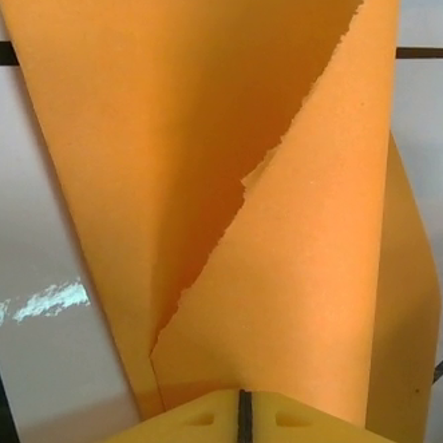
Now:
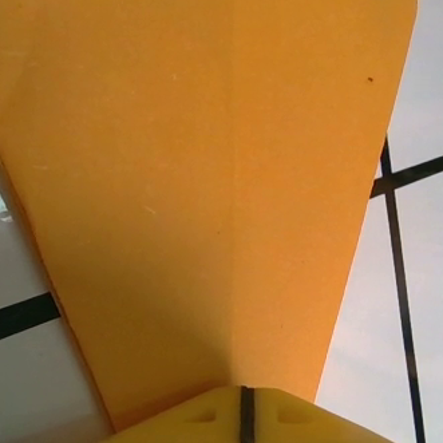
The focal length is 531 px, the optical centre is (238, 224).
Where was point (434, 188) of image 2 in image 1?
[436, 393]
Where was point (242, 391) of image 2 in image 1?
on the gripper
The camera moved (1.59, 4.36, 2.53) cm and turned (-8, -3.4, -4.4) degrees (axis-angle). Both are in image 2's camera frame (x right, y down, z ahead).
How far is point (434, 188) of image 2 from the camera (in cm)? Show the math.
Match in image 1: (436, 393)
Lens distortion: small
Corrected for the turn = (436, 393) rotated by (8, 3.4, 4.4) degrees = (454, 333)
Disparity in y = 333 − 188 = 145 px
Pixels from centre = 333 − 224 = 109 px
Depth = (focal length × move down − pixels from centre × move ahead) / disparity = (531 × 4.36 − 109 × 2.53) / 145 = (2315.16 − 275.77) / 145 = 2039.39 / 145 = 14.1 cm
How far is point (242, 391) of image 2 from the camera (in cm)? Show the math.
Match in image 1: it moves with the camera, so can't triangulate
Estimated depth ≈ 8.9 cm
